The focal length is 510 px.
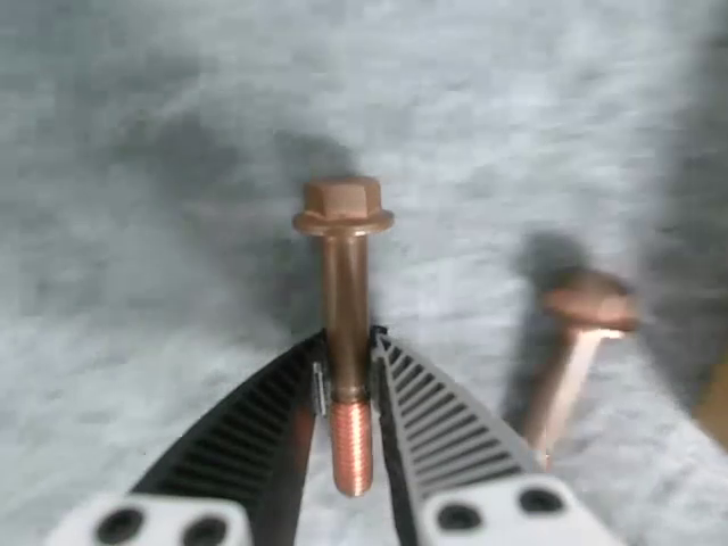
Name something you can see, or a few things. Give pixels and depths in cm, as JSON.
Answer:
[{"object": "bolt", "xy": [344, 256], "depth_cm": 10.6}]

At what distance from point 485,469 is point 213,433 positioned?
0.049 m

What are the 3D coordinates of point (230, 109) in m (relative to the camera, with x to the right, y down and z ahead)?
(-0.030, -0.037, 0.116)

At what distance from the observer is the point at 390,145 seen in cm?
11.9

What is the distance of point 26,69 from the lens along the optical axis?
11.3cm

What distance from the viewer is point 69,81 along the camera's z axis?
0.372 feet

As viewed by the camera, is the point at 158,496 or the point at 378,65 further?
the point at 378,65

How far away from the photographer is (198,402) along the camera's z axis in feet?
0.431

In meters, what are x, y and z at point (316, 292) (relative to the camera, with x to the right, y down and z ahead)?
(-0.012, 0.005, 0.126)

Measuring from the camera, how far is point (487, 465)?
0.082 m

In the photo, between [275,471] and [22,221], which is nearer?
[275,471]

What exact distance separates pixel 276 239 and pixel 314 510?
0.076 meters

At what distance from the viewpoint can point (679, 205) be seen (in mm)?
125

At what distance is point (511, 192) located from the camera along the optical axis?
12.3cm

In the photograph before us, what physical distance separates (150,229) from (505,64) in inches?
3.55

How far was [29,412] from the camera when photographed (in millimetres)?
130

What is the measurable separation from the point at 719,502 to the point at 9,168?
20.6 cm

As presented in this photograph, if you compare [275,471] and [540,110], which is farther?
[540,110]
